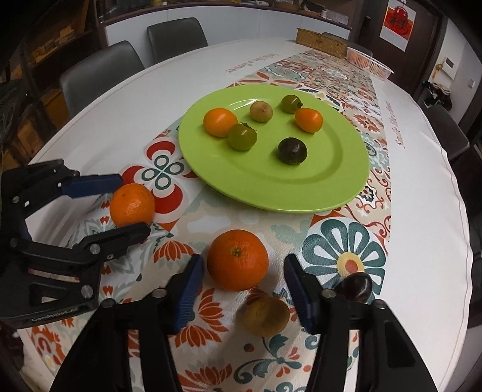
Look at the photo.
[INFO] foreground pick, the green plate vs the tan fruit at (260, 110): green plate
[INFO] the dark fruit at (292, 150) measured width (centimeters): 2.8
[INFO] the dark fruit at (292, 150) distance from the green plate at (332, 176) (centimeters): 4.7
